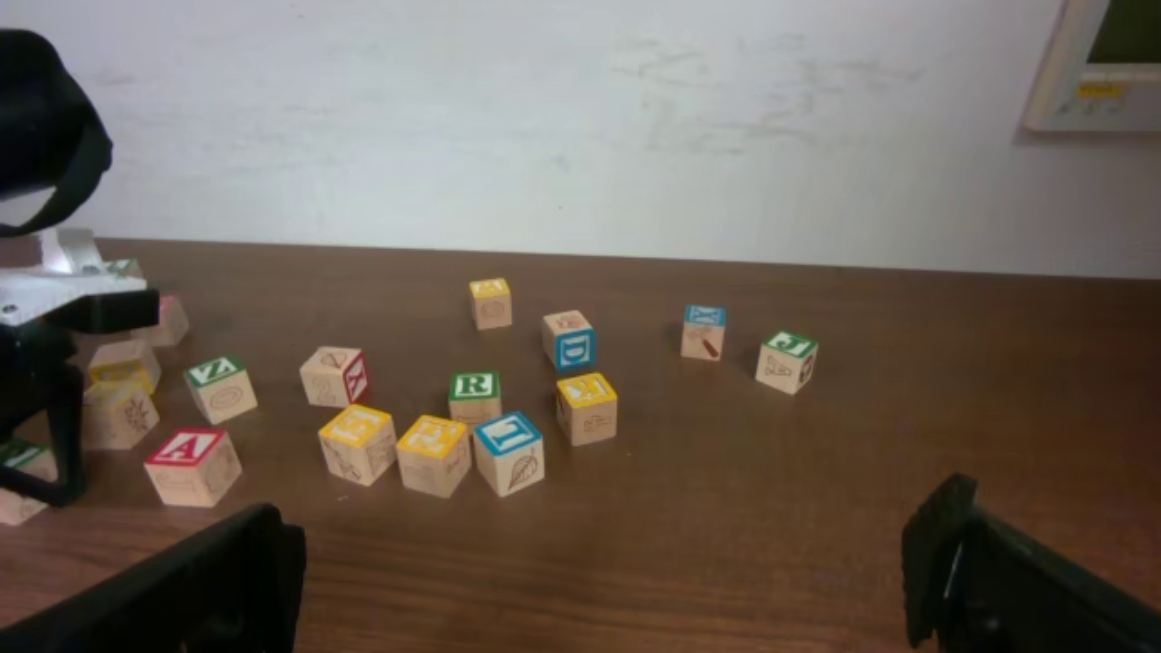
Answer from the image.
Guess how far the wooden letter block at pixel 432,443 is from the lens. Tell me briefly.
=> About 0.329 meters.
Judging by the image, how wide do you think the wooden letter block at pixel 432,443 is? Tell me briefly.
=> About 0.044 meters, judging by the image.
